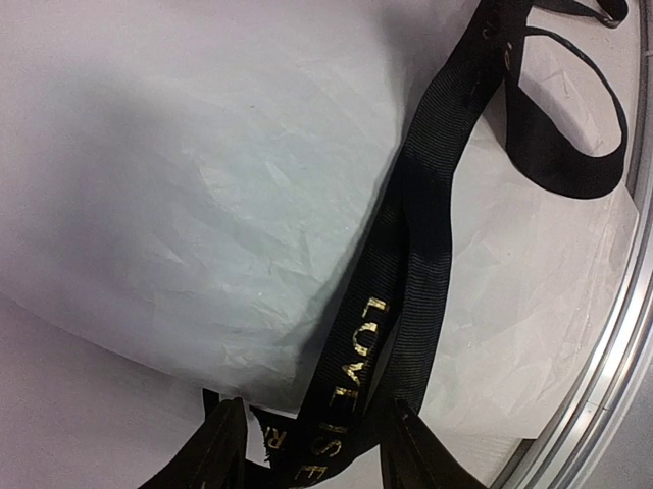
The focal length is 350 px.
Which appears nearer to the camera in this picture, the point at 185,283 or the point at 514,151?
the point at 185,283

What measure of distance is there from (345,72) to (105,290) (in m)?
0.10

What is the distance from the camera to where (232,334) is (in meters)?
0.09

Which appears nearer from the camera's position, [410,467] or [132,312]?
[410,467]

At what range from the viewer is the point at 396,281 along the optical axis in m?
0.10

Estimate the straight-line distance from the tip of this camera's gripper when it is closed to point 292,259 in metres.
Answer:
0.05

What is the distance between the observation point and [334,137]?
0.328 ft

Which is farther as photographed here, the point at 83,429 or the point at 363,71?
the point at 83,429

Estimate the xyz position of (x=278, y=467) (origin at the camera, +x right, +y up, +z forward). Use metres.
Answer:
(-0.012, -0.071, 0.091)

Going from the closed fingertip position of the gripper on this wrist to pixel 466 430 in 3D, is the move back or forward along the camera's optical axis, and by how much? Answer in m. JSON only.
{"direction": "forward", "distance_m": 0.025}

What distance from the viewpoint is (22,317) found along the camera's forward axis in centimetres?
12.5

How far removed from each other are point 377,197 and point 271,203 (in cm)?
3.4

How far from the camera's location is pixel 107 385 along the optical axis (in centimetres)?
13.3

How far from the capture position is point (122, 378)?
0.439ft

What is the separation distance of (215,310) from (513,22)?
16.3 centimetres

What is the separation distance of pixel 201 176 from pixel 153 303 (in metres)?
0.04

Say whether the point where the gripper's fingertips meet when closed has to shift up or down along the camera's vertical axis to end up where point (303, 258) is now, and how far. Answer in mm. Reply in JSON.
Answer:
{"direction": "up", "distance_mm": 46}

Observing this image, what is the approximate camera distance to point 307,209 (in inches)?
3.83

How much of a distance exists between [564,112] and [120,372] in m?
0.23

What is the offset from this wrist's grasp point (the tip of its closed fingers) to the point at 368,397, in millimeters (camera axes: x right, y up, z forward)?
(15, 3, 5)

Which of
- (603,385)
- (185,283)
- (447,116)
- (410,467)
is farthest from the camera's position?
(603,385)

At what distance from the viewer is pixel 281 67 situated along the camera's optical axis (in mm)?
93

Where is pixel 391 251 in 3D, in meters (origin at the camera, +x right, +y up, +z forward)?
(0.022, -0.004, 0.102)

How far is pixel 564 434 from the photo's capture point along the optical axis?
16.4 cm

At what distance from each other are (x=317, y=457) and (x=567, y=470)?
0.22m

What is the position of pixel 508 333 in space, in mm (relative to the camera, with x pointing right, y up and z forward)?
(75, -37, 119)

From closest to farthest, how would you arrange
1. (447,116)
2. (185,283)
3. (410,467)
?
(410,467) → (185,283) → (447,116)
